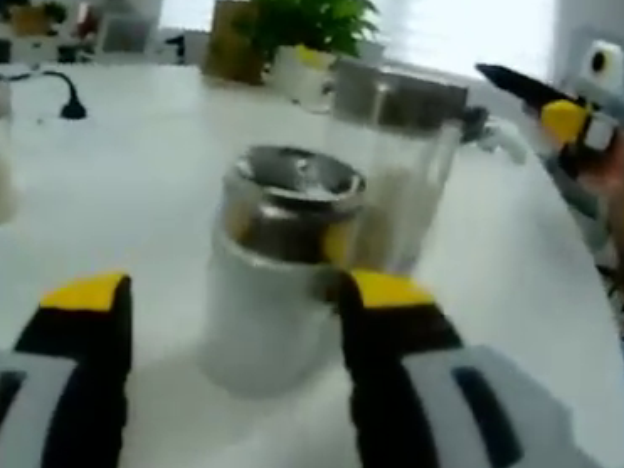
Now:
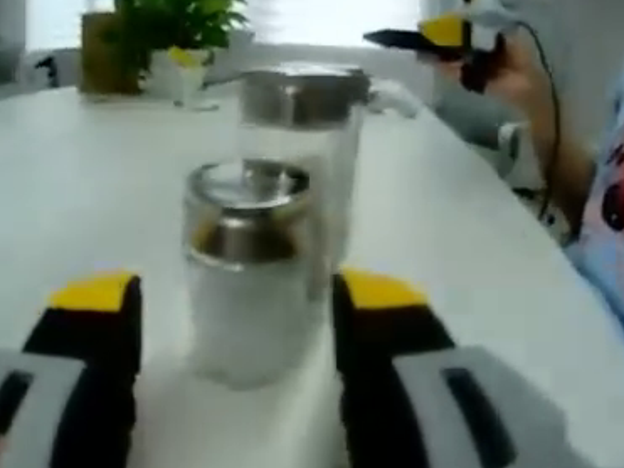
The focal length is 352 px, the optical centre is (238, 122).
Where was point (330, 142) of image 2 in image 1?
[414, 153]
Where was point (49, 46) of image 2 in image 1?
[183, 26]
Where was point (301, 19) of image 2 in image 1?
[435, 41]
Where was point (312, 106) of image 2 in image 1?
[403, 111]
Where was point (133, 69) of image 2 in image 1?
[259, 61]
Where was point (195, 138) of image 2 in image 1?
[302, 137]
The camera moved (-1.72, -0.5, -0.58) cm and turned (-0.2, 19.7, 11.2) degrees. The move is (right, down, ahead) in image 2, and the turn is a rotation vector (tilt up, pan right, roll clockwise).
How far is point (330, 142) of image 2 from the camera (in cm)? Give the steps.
Same point in image 1: (414, 153)
Lens distortion: too large to triangulate
Estimated depth ≈ 15.4 cm
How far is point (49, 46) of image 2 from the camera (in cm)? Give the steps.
Same point in image 1: (183, 26)
Lens distortion: too large to triangulate
Estimated depth ≈ 344.8 cm
